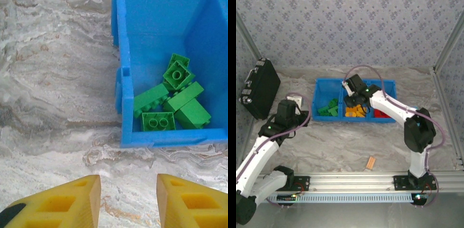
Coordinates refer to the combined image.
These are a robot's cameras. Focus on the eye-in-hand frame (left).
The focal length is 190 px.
[request] Horizontal alignment with the green legos at (173, 102) requires moving which way, left or right?
[1] right [2] left
[reply] 1
[request] camera to the green legos at (173, 102) distance pls
[1] 279 mm [2] 147 mm
[reply] 1
